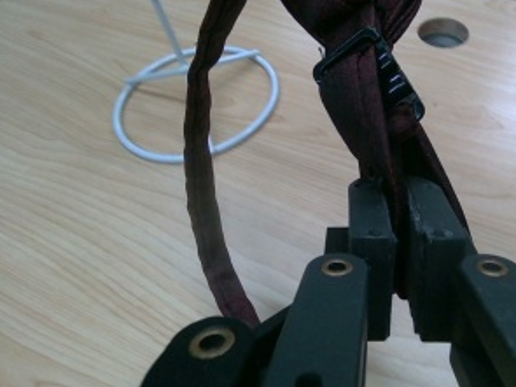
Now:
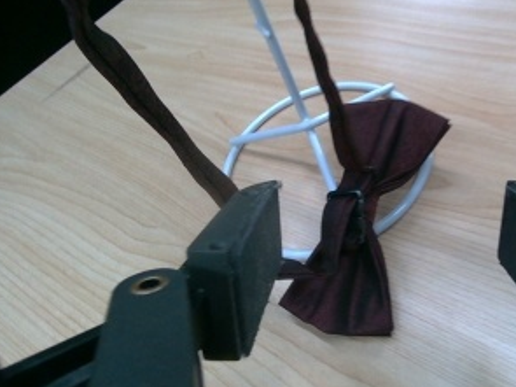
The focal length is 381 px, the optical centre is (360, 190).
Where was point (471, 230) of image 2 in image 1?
[291, 147]
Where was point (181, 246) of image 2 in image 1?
[77, 152]
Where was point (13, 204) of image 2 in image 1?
out of view
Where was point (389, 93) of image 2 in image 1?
[254, 57]
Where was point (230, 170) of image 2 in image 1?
[123, 102]
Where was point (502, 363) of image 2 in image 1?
[292, 218]
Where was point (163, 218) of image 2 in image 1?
[62, 133]
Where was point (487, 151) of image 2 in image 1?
[313, 100]
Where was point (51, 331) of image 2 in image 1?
out of view
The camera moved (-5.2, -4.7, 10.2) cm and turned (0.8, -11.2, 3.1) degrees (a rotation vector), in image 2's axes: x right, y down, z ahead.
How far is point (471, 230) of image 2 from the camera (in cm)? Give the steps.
In image 1: (291, 147)
Lens distortion: small
Corrected for the turn = (291, 147) rotated by (-0.8, 11.2, -3.1) degrees = (364, 155)
Parallax in x = 364 - 471 = -107 px
Pixels from centre = 364 - 360 = 4 px
Depth = (focal length · move right - pixels from centre · move ahead) / parallax = (381 · (-5.2) - 4 · 10.2) / (-107) = (-1981.2 - 40.8) / (-107) = -2022 / (-107) = 18.9 cm
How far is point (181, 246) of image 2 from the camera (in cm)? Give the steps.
In image 1: (77, 152)
Lens distortion: small
Corrected for the turn = (77, 152) rotated by (-0.8, 11.2, -3.1) degrees = (178, 173)
Parallax in y = 173 - 246 = -73 px
Pixels from centre = 173 - 190 = -17 px
Depth = (focal length · move down - pixels from centre · move ahead) / parallax = (381 · (-4.7) - (-17) · 10.2) / (-73) = (-1790.7 - (-173.4)) / (-73) = -1617.3 / (-73) = 22.2 cm
